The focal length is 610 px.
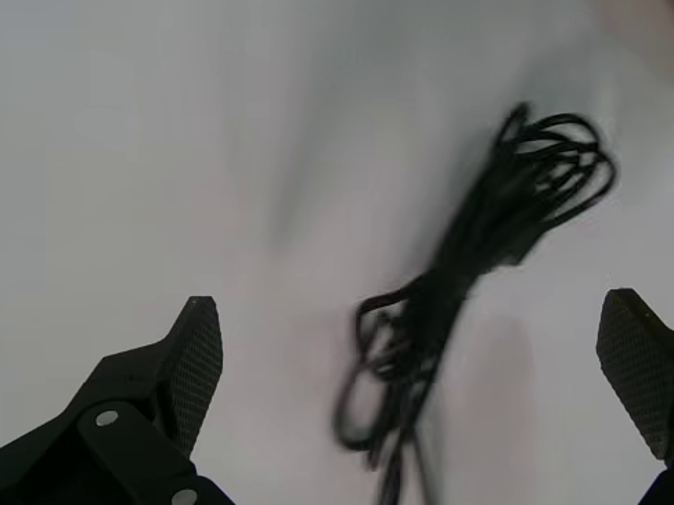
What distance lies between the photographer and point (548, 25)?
21.3 centimetres

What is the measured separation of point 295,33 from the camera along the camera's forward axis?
0.208 meters

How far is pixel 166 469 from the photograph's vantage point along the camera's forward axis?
0.087 meters

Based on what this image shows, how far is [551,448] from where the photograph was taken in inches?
7.37

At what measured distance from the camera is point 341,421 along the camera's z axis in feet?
0.609

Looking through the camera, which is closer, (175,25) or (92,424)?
(92,424)

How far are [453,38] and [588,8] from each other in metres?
0.052

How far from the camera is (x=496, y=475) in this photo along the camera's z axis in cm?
18.5

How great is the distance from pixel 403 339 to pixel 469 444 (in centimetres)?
3.9

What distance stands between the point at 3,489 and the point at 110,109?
139 mm

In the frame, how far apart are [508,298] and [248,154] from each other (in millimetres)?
97

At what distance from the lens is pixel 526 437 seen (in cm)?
18.7

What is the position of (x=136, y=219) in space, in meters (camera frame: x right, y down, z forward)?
(-0.063, -0.010, 0.194)

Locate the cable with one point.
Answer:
(472,237)

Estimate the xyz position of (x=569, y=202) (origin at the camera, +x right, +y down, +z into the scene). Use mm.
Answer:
(79, -17, 201)

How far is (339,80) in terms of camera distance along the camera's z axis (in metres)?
0.206
